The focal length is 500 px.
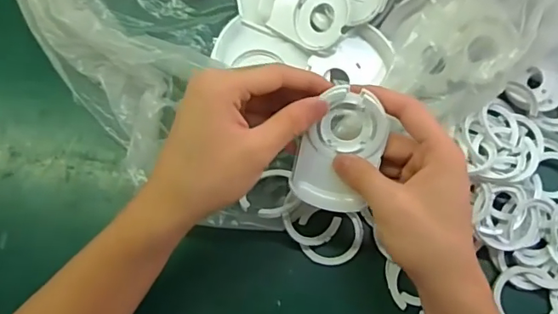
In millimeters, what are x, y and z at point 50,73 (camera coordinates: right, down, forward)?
(-194, -71, 441)

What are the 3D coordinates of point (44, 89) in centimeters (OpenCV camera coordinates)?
(-19.7, -5.6, 43.8)

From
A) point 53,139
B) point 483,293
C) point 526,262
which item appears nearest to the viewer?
point 483,293

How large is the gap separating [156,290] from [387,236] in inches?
7.02

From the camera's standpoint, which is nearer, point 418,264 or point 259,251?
point 418,264

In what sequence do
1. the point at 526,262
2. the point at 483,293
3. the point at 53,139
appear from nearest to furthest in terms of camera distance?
1. the point at 483,293
2. the point at 526,262
3. the point at 53,139

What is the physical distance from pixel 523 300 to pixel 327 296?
0.15 metres

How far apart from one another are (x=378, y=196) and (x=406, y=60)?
13.0 centimetres

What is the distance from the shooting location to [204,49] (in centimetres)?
45.0

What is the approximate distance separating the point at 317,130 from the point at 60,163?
0.728 ft

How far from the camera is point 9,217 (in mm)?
404

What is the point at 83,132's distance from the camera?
42.6 centimetres

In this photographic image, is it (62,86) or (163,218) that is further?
(62,86)

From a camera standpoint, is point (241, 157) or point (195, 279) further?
point (195, 279)

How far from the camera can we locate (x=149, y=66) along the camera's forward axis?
1.296 feet

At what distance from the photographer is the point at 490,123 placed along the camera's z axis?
40.6cm

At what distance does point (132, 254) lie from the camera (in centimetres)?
29.6

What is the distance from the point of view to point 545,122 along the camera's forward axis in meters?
0.42

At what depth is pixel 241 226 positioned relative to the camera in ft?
1.24

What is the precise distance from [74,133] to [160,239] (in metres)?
0.17

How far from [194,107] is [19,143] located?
0.689 feet

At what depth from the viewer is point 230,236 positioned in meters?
0.39

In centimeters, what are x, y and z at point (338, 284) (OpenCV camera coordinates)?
(4.7, 9.9, 38.3)
